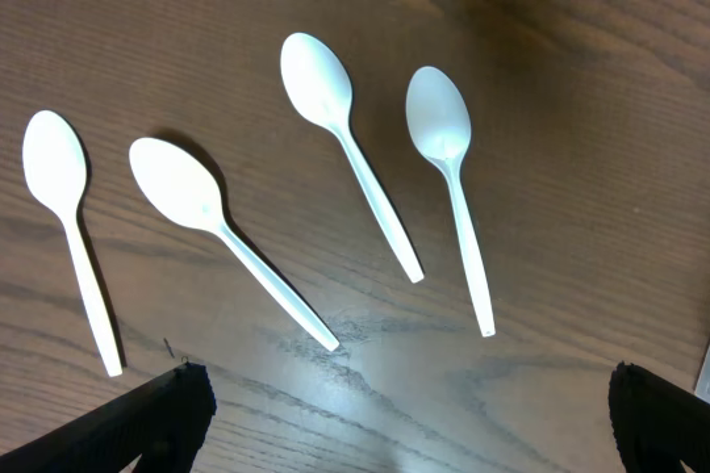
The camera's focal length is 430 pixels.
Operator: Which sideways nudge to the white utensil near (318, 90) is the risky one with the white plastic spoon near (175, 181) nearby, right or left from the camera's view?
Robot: left
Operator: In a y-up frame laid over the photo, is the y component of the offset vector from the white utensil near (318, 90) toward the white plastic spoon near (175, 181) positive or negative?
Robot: negative
